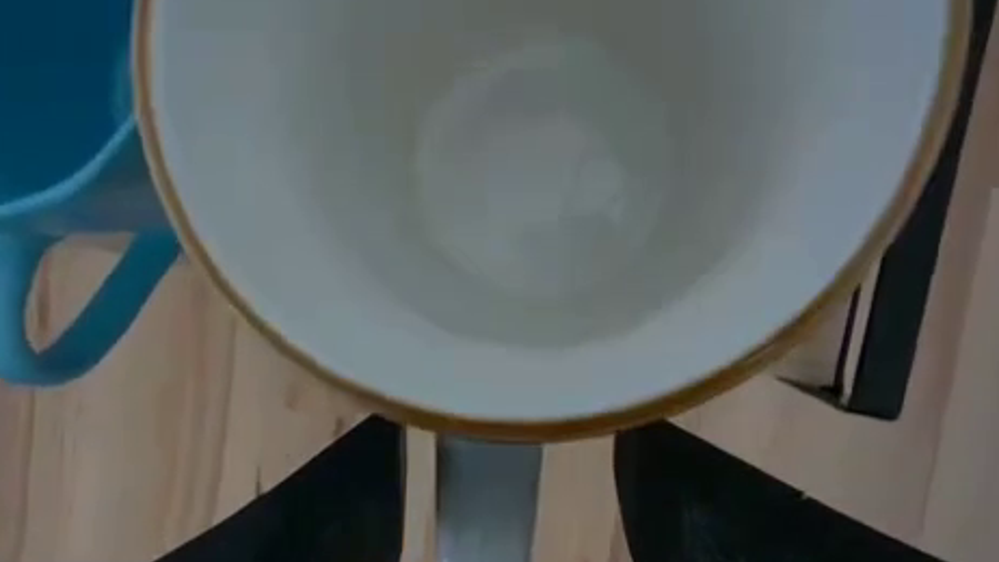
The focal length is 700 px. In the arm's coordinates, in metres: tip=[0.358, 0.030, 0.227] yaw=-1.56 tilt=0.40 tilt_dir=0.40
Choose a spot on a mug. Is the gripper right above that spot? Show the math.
Mug: at (543, 152)
Going straight down, the gripper lands at: (523, 447)
Offset right in the picture ≈ 0.003 m
Offset up in the picture ≈ 0.046 m
Picture right, in the arm's axes = (cos(yaw), sin(yaw)) = (cos(-1.56), sin(-1.56)) = (0.011, -1.000)
Picture up, in the arm's axes = (-sin(yaw), cos(yaw)) = (1.000, 0.011)
Move = offset right × picture right + offset up × picture up = 0.003 × (0.011, -1.000) + 0.046 × (1.000, 0.011) = (0.046, -0.002) m
Goal = tip + move = (0.358, 0.030) + (0.046, -0.002) = (0.404, 0.028) m
Distance to move = √(0.046² + (-0.002)²) = 0.046 m
Lined up (within 0.02 m)? 0.046 ≥ 0.02, so no
